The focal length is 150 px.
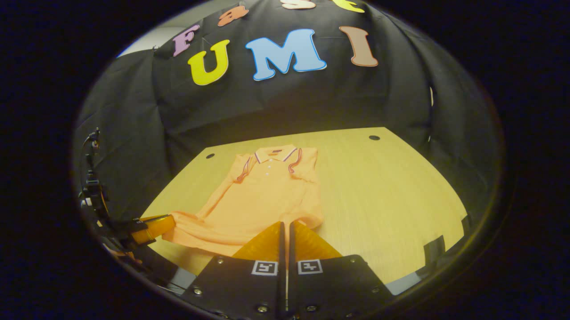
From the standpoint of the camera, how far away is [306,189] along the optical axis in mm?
368

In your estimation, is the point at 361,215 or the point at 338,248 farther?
the point at 361,215

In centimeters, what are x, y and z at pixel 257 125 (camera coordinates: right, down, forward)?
(-14.3, -22.6, 70.6)

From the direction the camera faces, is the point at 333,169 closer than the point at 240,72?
Yes

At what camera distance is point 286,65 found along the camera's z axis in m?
0.488

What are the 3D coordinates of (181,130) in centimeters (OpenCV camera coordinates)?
(-67.1, -24.9, 71.7)

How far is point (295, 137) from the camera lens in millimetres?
690

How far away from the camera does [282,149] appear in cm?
57.2

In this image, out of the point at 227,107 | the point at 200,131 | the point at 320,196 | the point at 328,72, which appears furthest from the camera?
the point at 200,131

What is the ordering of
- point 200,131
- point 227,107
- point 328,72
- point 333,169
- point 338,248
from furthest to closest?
point 200,131 → point 227,107 → point 328,72 → point 333,169 → point 338,248

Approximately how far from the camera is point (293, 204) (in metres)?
0.330

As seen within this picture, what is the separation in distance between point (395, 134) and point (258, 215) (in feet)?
2.628

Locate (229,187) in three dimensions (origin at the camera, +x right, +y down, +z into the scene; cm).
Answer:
(-17.9, 8.7, 42.4)

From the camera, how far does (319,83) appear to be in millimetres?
534

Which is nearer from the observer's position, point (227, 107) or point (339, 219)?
point (339, 219)

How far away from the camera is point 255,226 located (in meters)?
0.286

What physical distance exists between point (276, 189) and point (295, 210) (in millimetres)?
100

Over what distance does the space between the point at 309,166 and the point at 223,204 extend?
29.0 centimetres

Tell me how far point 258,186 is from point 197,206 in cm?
21.8

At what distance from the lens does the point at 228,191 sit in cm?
40.9

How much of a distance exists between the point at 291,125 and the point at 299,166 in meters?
0.340

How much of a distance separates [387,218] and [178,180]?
78.7 centimetres

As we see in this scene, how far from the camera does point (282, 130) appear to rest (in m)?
0.715
